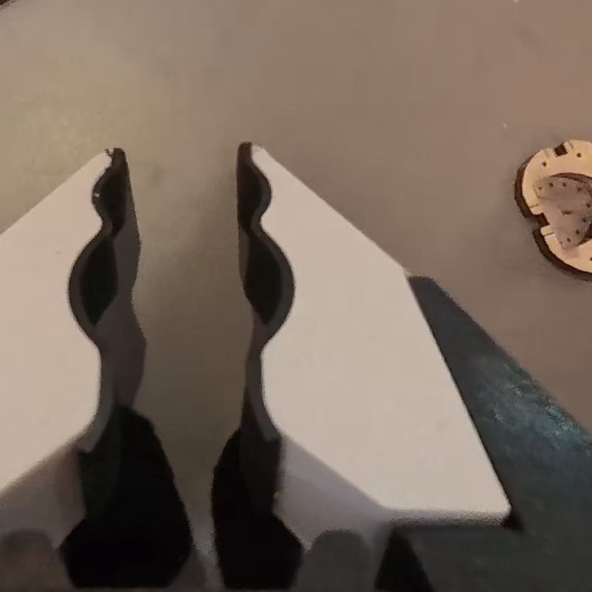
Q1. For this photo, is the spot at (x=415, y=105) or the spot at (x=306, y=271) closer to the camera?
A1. The spot at (x=306, y=271)

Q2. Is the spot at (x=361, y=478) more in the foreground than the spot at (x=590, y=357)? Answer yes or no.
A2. Yes

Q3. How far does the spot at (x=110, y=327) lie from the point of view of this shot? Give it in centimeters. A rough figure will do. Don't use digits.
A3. Fourteen centimetres

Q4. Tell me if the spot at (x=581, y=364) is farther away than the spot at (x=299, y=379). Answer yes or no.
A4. Yes

